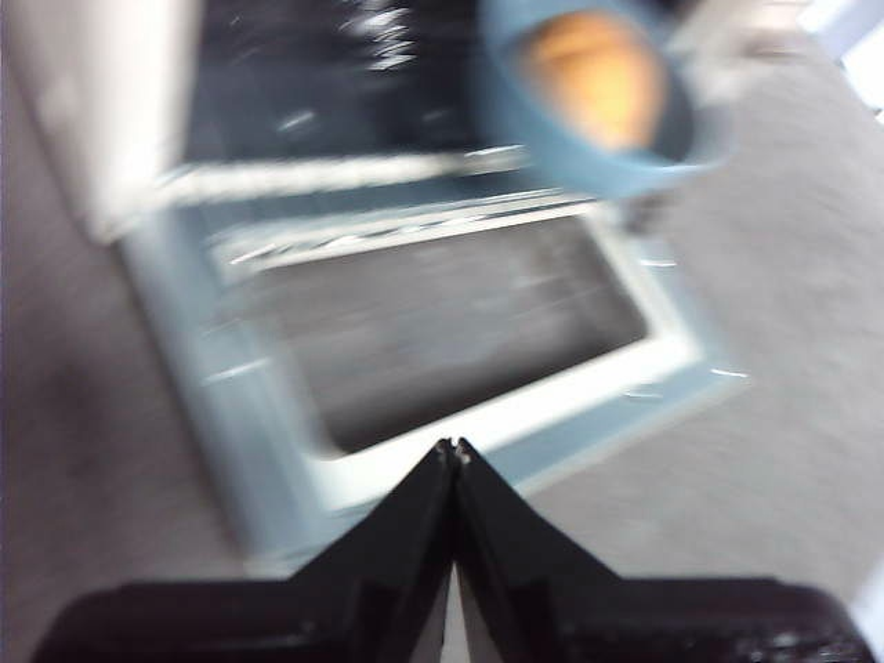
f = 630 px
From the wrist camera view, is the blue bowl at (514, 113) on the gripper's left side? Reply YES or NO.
NO
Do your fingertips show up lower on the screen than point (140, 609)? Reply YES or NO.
NO
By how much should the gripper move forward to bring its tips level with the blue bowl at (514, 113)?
around 22.4 cm
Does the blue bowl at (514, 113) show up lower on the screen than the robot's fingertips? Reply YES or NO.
NO
